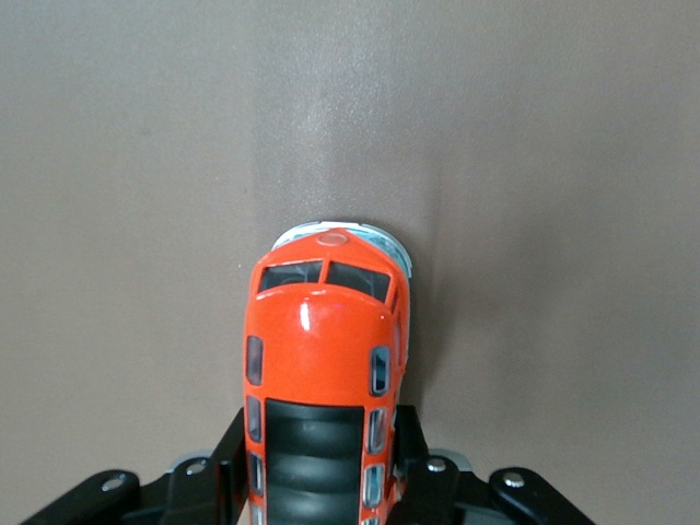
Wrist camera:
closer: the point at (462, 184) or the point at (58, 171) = the point at (462, 184)
